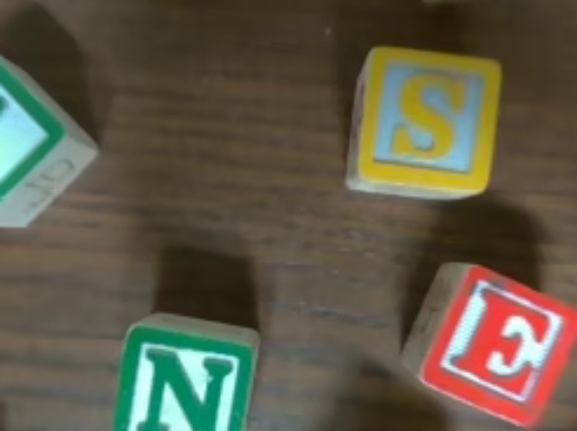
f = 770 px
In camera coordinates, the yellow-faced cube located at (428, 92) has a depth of 0.171 metres.
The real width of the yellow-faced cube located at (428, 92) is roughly 0.031 metres.
